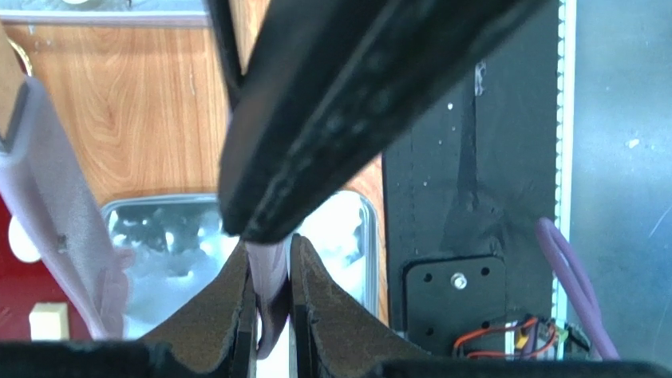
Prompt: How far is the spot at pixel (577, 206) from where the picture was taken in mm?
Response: approx. 376mm

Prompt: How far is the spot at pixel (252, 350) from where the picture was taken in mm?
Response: approx. 70mm

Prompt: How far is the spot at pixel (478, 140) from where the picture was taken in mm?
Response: approx. 353mm

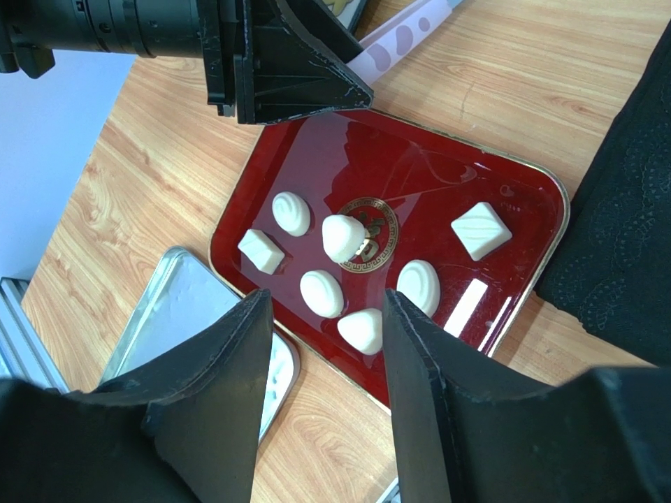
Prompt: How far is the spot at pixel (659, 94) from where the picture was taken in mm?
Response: approx. 235mm

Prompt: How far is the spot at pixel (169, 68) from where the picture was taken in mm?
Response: approx. 487mm

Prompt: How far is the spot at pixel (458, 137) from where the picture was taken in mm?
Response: approx. 301mm

